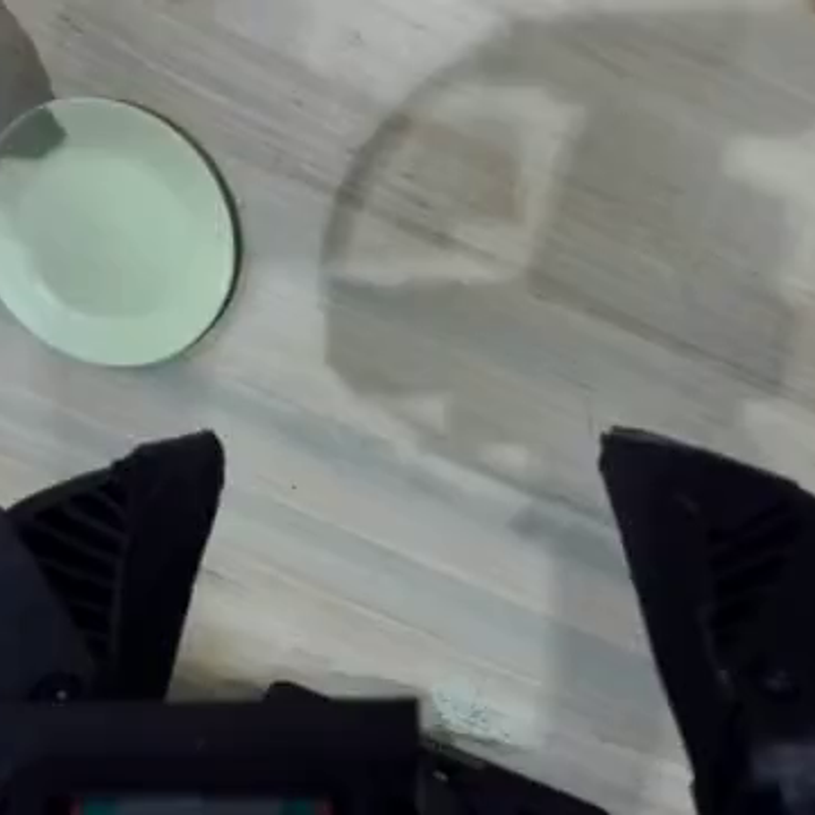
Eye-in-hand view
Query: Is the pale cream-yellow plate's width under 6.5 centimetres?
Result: no
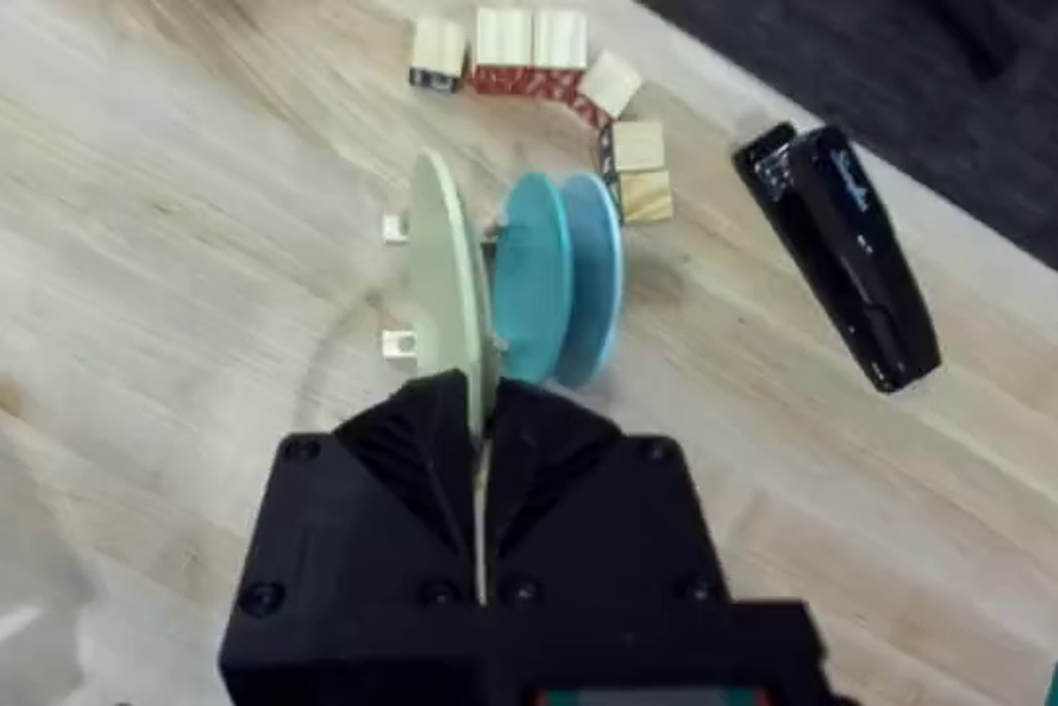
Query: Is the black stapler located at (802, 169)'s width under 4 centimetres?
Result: no
